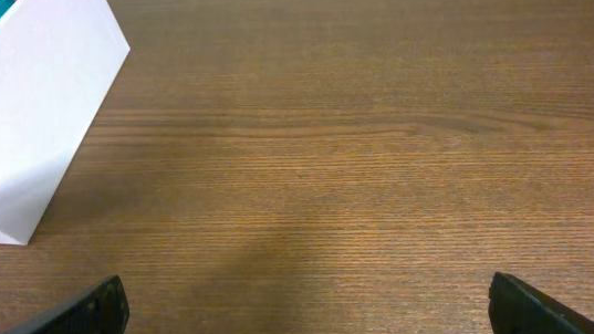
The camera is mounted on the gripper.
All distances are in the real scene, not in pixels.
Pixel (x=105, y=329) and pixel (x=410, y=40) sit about 0.32 m from each other.
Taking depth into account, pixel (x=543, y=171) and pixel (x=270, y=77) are 0.21 m apart.
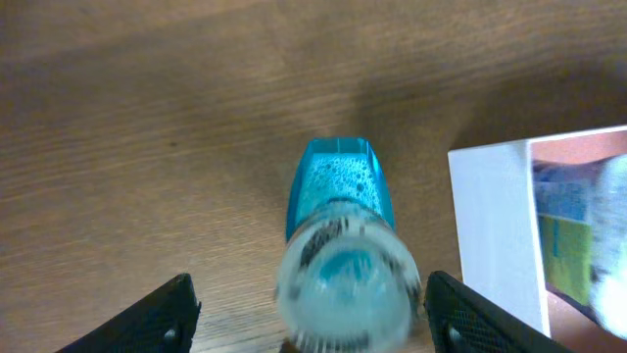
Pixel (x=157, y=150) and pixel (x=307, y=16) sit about 0.16 m from each other.
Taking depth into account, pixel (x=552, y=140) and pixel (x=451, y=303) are 0.11 m apart.
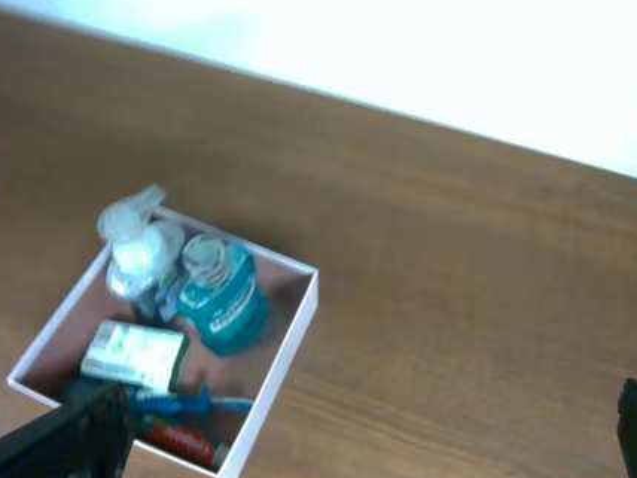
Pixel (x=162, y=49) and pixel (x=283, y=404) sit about 0.55 m from each other.
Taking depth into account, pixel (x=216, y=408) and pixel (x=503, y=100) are 0.50 m apart.
